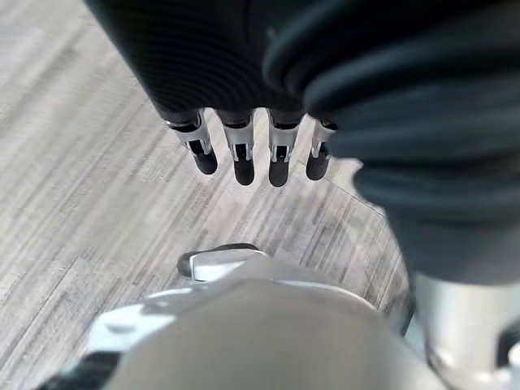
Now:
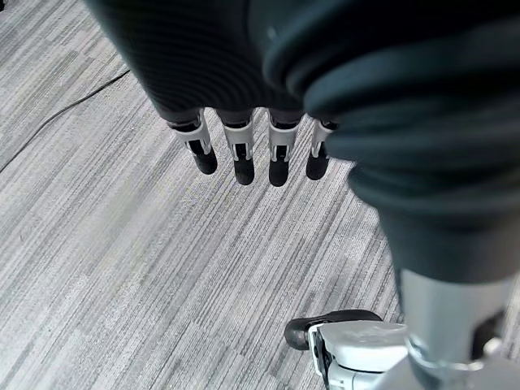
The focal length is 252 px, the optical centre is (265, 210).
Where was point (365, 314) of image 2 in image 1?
[248, 247]
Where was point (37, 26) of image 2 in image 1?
out of view
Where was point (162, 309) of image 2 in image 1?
[44, 245]
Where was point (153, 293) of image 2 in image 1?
[32, 229]
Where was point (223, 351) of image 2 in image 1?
[115, 282]
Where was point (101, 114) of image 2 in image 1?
out of view
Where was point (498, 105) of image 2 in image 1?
on the gripper
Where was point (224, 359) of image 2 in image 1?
[116, 290]
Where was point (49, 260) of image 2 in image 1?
out of view
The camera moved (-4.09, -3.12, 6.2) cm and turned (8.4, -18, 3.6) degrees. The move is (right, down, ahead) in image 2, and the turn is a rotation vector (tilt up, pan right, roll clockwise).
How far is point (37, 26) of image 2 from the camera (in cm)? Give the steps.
Match in image 1: out of view, so can't triangulate
Depth ≈ 67.9 cm
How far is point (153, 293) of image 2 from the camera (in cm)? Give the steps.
Match in image 1: (32, 229)
Lens distortion: small
Corrected for the turn = (32, 229) rotated by (-8.4, 18, -3.6) degrees = (148, 270)
Parallax in y = 270 - 293 = -23 px
Pixels from centre = 270 - 210 = 60 px
Depth = (focal length * move down - pixels from centre * move ahead) / parallax = (252 * (-3.12) - 60 * 6.2) / (-23) = (-786.24 - 372) / (-23) = -1158.24 / (-23) = 50.4 cm
